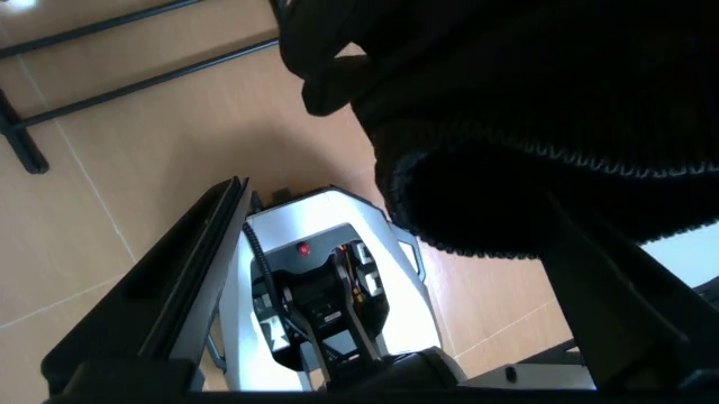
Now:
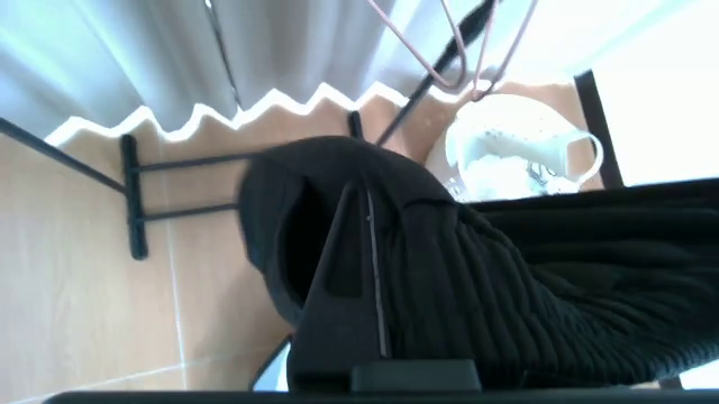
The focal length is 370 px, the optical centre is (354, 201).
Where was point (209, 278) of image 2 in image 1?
[134, 177]
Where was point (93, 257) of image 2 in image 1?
out of view
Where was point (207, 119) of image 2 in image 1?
out of view
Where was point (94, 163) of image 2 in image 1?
out of view
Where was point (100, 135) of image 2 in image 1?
out of view
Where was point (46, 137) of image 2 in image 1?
out of view
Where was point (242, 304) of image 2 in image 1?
[181, 196]
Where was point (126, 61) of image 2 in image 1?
out of view
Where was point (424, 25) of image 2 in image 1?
out of view
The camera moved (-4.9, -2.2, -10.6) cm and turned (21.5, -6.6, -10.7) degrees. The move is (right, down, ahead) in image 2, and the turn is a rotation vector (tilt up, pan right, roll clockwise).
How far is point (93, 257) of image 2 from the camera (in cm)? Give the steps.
Match in image 1: out of view, so can't triangulate
Depth by eye ≈ 113.3 cm
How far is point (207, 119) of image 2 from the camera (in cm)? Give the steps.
Match in image 1: out of view, so can't triangulate
Depth by eye ≈ 127.6 cm
